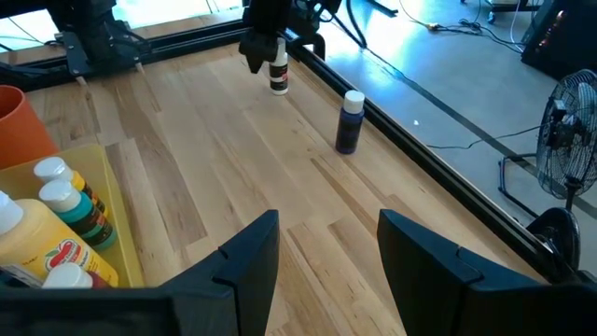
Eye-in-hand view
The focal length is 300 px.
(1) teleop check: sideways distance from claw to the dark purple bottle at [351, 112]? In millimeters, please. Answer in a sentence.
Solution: Relative to the jaws, the side-to-side position of the dark purple bottle at [351, 112] is 53 millimeters right.
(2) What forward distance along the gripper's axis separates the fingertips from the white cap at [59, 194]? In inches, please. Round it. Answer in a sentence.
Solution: Projected onto the approach axis, the distance from the fingertips to the white cap at [59, 194] comes to 6 inches.
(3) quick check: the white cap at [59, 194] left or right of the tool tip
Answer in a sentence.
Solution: Compared with the jaws, the white cap at [59, 194] is off to the left.
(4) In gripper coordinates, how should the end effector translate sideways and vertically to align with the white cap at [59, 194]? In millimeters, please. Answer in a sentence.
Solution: The sideways and vertical offset from the gripper's axis to the white cap at [59, 194] is 247 millimeters left and 69 millimeters down.
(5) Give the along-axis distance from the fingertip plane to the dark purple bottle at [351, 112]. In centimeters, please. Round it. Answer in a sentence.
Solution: Measured along the approach axis, the fingertips are short of the dark purple bottle at [351, 112] by 33 centimeters.
